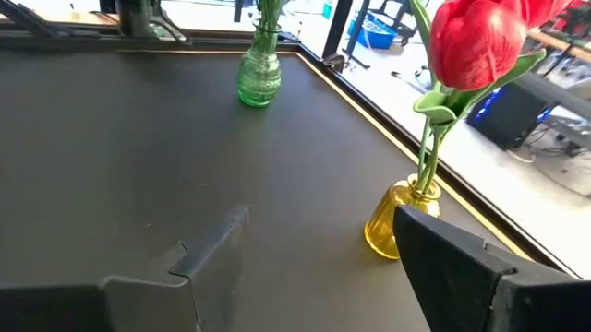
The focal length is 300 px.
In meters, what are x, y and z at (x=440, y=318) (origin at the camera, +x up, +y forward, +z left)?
(-0.040, 0.078, -0.036)

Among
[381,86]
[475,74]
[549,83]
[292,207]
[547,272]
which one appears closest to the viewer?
[547,272]

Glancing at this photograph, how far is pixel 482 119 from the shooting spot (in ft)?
9.251

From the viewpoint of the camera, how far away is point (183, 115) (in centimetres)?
46.0

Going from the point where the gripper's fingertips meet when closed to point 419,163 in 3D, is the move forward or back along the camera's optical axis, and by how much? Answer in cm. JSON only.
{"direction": "forward", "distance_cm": 20.5}

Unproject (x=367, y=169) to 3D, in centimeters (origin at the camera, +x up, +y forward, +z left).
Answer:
(-0.4, 47.4, -10.2)

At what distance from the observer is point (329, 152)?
1.586 feet

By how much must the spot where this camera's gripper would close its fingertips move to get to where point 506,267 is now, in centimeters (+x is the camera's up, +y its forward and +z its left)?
(-0.3, -4.7, -3.3)

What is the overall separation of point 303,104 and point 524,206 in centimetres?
224.0

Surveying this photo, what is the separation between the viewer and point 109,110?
1.403 feet

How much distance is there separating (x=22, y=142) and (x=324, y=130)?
410 millimetres

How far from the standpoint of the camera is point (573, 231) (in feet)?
6.679

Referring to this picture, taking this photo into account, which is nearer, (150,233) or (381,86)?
(150,233)

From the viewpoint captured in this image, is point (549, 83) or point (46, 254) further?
point (549, 83)

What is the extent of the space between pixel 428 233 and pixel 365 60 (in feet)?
12.380

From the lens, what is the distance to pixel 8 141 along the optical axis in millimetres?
343

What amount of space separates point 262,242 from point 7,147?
310 millimetres

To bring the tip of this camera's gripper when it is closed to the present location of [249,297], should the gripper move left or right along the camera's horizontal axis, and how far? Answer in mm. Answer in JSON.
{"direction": "left", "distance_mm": 59}

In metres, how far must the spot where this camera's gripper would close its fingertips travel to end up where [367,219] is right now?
0.297

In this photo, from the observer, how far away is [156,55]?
0.581 meters

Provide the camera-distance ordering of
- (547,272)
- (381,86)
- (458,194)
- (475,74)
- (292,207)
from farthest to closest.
(381,86) → (458,194) → (292,207) → (475,74) → (547,272)

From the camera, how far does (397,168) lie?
1.634 feet

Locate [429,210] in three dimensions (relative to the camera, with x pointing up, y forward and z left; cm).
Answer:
(-4.5, 30.7, -13.1)

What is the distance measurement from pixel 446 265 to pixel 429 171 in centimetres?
23.0

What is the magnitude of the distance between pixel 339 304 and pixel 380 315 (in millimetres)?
44

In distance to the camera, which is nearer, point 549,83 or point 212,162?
point 212,162

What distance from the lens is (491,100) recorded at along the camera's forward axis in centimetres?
271.4
